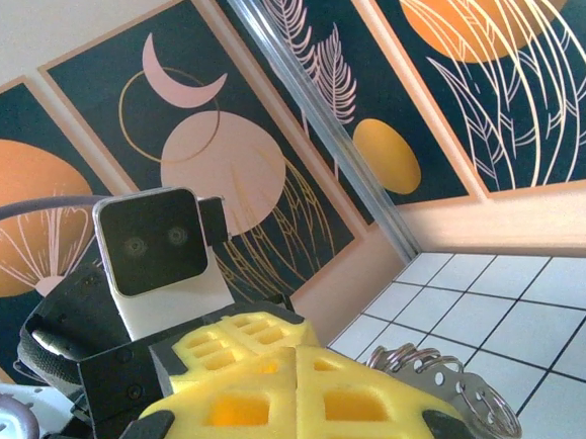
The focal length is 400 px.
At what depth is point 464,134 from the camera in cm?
63.3

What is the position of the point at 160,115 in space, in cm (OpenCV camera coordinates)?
(-25.5, -19.9, 76.2)

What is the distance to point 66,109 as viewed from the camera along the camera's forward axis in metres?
0.699

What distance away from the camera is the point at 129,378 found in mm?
155

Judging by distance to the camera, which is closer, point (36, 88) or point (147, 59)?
point (36, 88)

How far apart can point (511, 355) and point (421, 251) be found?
427 mm

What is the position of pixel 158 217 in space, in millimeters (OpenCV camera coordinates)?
(-59, -1, 174)

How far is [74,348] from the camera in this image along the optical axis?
0.716ft

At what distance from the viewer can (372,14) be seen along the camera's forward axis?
0.621 m

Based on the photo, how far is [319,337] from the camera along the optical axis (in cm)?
84.9

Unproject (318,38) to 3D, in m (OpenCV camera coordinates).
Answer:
(0.047, -0.340, 0.752)

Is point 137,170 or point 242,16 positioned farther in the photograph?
point 242,16

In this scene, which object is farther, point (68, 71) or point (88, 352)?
point (68, 71)

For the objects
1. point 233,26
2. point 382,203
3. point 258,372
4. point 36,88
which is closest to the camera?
point 258,372

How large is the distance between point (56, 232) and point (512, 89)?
29.27 inches

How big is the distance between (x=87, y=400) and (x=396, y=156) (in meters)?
0.730

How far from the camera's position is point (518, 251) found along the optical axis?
27.15 inches

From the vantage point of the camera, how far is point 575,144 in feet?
1.666

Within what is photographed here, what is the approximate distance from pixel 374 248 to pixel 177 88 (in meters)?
0.544

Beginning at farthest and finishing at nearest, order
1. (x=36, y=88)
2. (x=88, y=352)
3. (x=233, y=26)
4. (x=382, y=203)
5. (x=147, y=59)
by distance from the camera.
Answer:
(x=382, y=203) → (x=233, y=26) → (x=147, y=59) → (x=36, y=88) → (x=88, y=352)

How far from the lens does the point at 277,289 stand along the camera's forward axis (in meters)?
0.829

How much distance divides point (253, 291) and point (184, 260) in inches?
25.28
